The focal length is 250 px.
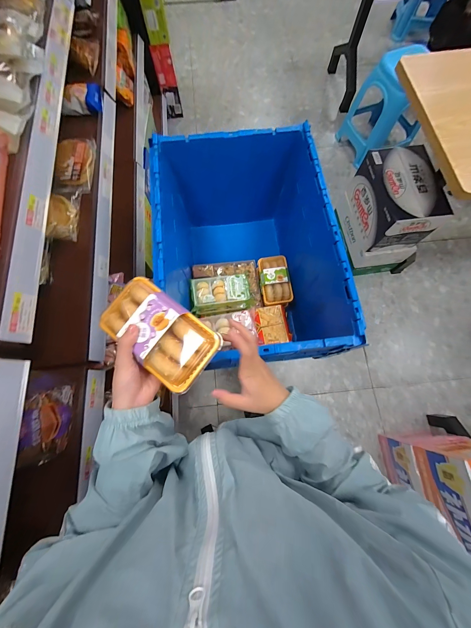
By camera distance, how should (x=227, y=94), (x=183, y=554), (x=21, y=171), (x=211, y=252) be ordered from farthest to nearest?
(x=227, y=94)
(x=211, y=252)
(x=21, y=171)
(x=183, y=554)

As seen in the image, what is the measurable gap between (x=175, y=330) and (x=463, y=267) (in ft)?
6.336

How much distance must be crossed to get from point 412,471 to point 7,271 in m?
1.460

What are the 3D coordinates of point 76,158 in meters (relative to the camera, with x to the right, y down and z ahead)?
(-0.462, -0.454, 0.720)

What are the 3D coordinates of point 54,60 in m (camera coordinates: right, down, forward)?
(-0.413, -0.578, 0.564)

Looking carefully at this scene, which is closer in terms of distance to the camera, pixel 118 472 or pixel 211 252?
pixel 118 472

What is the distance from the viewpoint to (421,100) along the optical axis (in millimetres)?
866

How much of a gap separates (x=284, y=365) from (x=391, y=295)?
0.763m

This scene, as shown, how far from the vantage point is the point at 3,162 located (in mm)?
436

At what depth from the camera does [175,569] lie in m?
0.187

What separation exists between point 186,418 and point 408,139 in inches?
89.28

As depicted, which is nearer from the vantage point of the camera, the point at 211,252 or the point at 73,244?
the point at 73,244

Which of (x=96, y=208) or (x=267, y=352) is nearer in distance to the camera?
(x=267, y=352)

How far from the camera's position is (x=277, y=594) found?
0.533 ft

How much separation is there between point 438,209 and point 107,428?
4.578 feet

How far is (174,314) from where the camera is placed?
313mm

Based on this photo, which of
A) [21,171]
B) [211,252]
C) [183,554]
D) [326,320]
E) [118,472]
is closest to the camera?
[183,554]

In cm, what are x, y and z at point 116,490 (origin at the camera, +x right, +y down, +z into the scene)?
(-14.5, 21.5, 30.1)

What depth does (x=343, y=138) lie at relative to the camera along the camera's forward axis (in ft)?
5.979

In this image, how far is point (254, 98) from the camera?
6.575 feet

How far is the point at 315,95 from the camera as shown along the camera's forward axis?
6.452 feet

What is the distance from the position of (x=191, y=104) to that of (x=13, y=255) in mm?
2336

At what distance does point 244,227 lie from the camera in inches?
39.79
